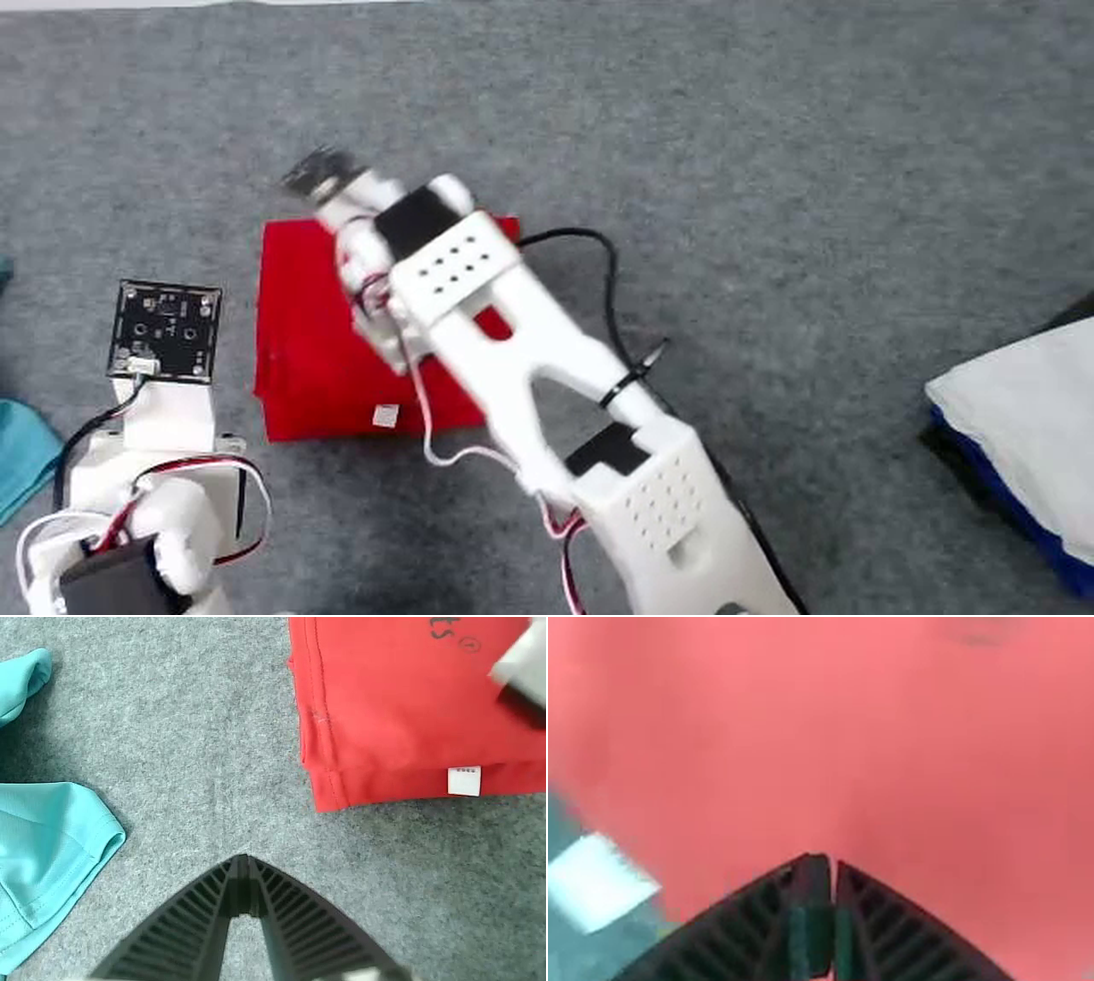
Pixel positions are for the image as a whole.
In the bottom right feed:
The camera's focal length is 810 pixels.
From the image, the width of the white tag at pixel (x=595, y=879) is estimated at 0.7 inches.
